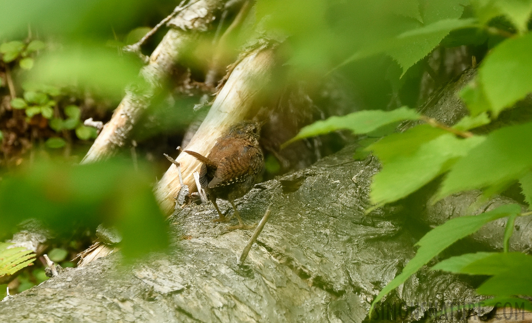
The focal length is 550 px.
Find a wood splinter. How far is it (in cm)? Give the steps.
Position in the image: (254, 237)
Endpoints: (239, 263), (271, 203)
Size in the image = √((271 - 239)² + (263 - 203)²) = 68 px
Physical size ≈ 6.3 cm
Distance from the camera = focal length × physical size / size in the image = 550 × 6.3 / 68 = 51.0 cm
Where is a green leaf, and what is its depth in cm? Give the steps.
Position in the image: (445, 241)
Endpoints: (370, 309), (516, 204)
Size in the image = √((516 - 370)² + (309 - 204)²) = 180 px
Physical size ≈ 12.3 cm
Distance from the camera = focal length × physical size / size in the image = 550 × 12.3 / 180 = 37.6 cm
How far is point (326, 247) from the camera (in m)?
0.59
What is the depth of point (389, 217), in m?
0.65
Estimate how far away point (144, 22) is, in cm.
30.6
